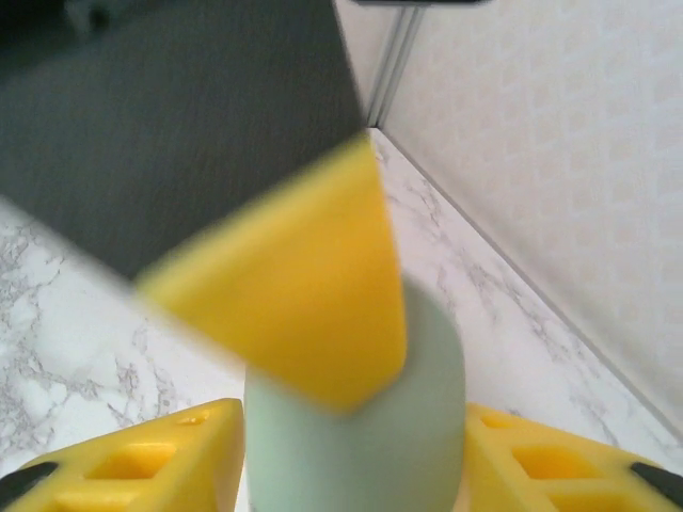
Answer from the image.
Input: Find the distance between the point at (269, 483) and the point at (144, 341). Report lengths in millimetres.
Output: 328 millimeters
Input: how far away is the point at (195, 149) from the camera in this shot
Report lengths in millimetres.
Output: 47 millimeters
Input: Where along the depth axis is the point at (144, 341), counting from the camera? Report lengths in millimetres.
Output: 363 millimeters
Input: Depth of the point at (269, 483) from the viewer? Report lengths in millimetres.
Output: 77 millimeters
